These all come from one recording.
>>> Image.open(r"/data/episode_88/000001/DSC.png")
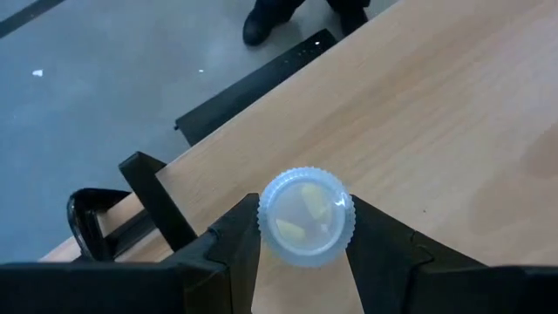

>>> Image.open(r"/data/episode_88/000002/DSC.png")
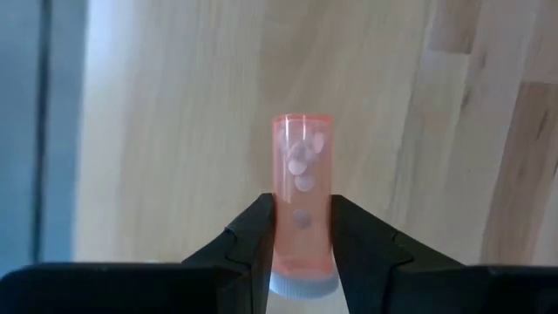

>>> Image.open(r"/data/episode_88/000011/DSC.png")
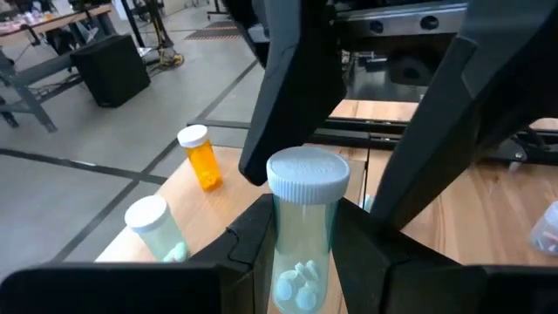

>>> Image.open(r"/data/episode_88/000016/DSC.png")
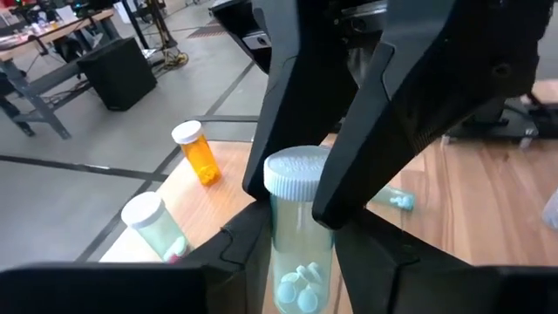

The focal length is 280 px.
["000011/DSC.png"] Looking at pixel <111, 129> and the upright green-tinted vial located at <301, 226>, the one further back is pixel <111, 129>.
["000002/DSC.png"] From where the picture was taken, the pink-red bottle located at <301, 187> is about 108 millimeters away.
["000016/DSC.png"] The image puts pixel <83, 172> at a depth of 2257 millimeters.
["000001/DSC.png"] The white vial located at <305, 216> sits 94 millimeters from the camera.
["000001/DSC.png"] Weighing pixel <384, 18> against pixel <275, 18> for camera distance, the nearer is pixel <384, 18>.
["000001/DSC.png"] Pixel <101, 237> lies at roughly 268 millimeters from the camera.
